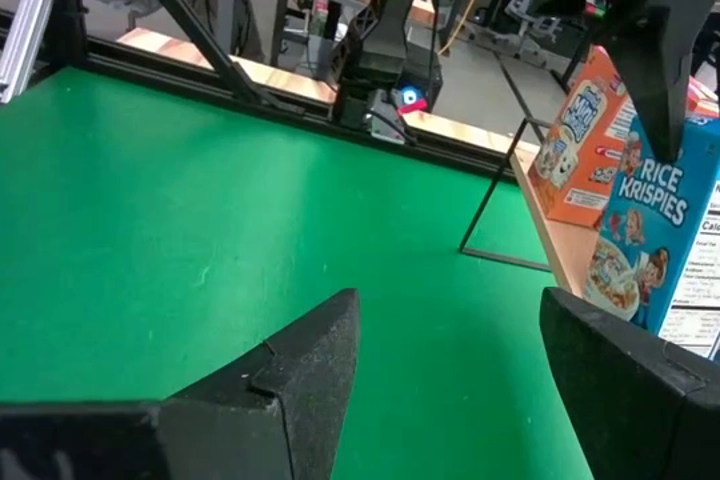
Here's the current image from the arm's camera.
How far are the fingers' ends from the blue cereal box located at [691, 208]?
Roughly 159 mm.
